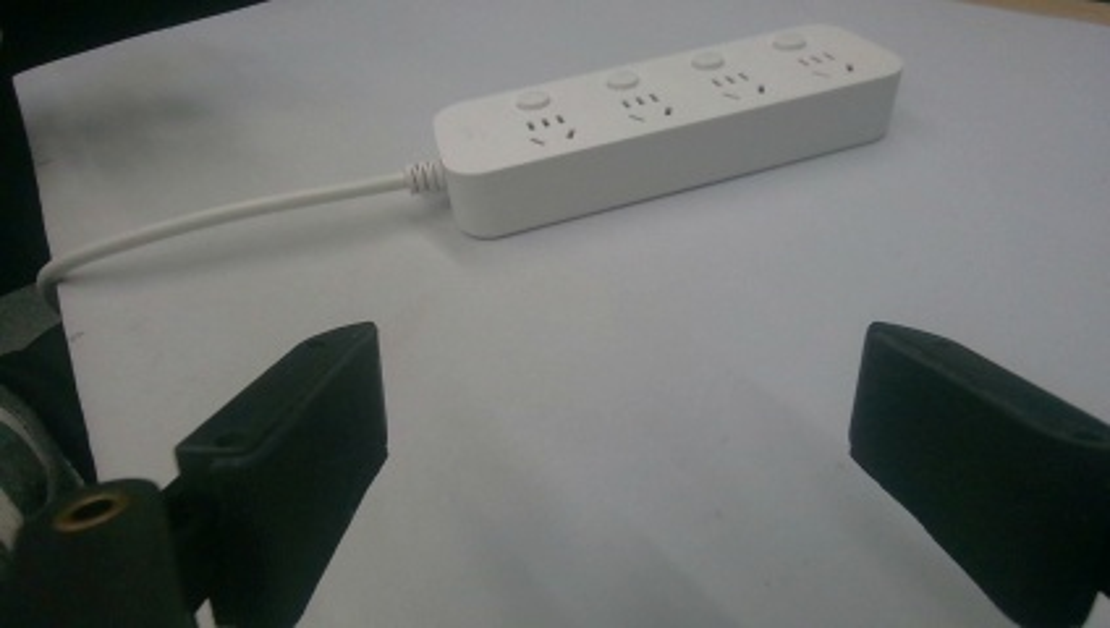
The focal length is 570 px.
How long do you think the power strip @ (x=564, y=150) is?
Options: 21.2 inches | 4.6 inches | 12.7 inches | 7.6 inches

7.6 inches

